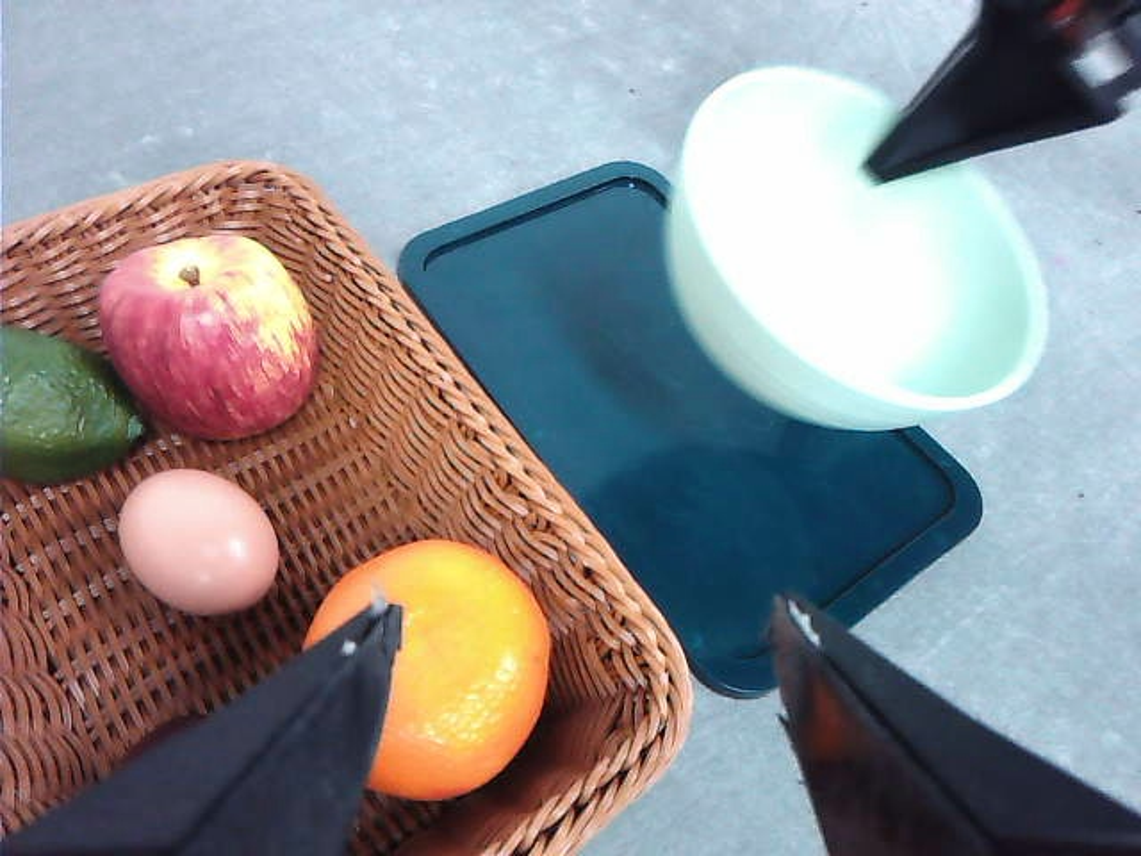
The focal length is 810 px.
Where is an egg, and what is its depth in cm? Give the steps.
Location: (198, 541)
Edge pixels: (139, 484), (258, 602)
Apparent span = sqrt((258 - 139)**2 + (602 - 484)**2) = 168 px
Real span ~ 5.7 cm
Depth = focal length * real span / apparent span = 810 * 5.7 / 168 = 27.5 cm
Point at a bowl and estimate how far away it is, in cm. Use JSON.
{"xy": [851, 250], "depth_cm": 33.9}
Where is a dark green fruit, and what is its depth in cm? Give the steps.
Location: (65, 407)
Edge pixels: (73, 343), (73, 478)
Apparent span = 478 - 343 = 135 px
Real span ~ 4.9 cm
Depth = focal length * real span / apparent span = 810 * 4.9 / 135 = 29.4 cm
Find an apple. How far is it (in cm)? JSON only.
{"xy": [209, 334], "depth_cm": 27.9}
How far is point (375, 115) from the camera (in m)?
0.471
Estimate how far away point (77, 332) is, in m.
0.336
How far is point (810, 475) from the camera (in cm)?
37.2
